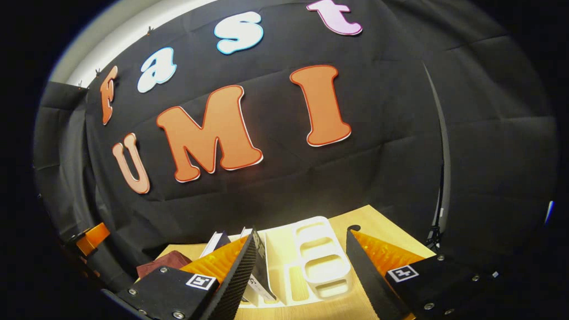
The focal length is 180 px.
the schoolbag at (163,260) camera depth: 460 mm.
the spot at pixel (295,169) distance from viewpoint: 622 mm.
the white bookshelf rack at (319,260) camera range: 344 mm.
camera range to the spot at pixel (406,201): 675 mm.
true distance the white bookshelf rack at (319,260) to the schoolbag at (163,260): 589 mm.
